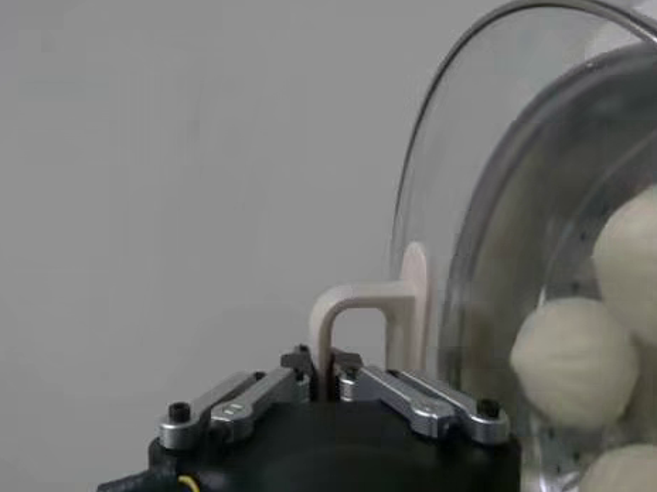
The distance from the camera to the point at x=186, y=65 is 18.7 in.
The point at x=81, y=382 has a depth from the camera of 19.2 in.
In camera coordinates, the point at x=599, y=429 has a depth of 10.9 in.
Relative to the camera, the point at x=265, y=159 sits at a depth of 19.3 in.
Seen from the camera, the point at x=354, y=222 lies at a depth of 19.9 in.
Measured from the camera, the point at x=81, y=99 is 18.3 in away.
